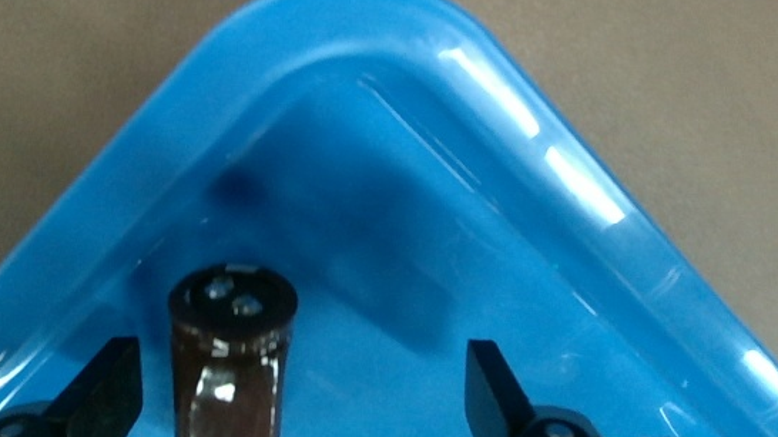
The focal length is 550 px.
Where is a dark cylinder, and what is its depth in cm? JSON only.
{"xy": [234, 311], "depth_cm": 12.5}
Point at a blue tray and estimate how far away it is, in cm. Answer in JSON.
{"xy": [351, 141], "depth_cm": 13.2}
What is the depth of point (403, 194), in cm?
13.9
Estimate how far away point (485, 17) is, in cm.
12.8
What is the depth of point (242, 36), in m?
0.09
